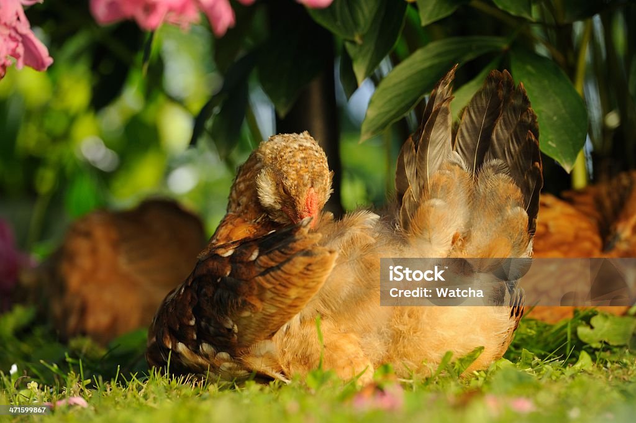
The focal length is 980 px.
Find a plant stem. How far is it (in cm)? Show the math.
Location: (579, 86)
Edge pixels: (577, 188), (587, 19)
Span in the image = sqrt((587 - 577)^2 + (188 - 19)^2) = 169 px
Physical span ≈ 14.9 cm
Depth = focal length * physical span / span in the image = 980 * 14.9 / 169 = 86.4 cm
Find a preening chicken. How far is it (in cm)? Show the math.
Location: (346, 253)
Edge pixels: (153, 364), (540, 163)
Span in the image = sqrt((540 - 153)^2 + (364 - 163)^2) = 436 px
Physical span ≈ 28.7 cm
Depth = focal length * physical span / span in the image = 980 * 28.7 / 436 = 64.5 cm
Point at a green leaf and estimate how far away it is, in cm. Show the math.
Location: (421, 78)
Edge pixels: (363, 123), (500, 37)
Span in the image = sqrt((500 - 363)^2 + (123 - 37)^2) = 162 px
Physical span ≈ 12.6 cm
Depth = focal length * physical span / span in the image = 980 * 12.6 / 162 = 76.2 cm
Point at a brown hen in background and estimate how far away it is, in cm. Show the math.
Location: (116, 268)
Edge pixels: (45, 312), (197, 218)
Span in the image = sqrt((197 - 45)^2 + (312 - 218)^2) = 179 px
Physical span ≈ 19.0 cm
Depth = focal length * physical span / span in the image = 980 * 19.0 / 179 = 104.0 cm
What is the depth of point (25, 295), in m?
1.09
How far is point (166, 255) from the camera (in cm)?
108.1
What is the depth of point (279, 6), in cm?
88.5
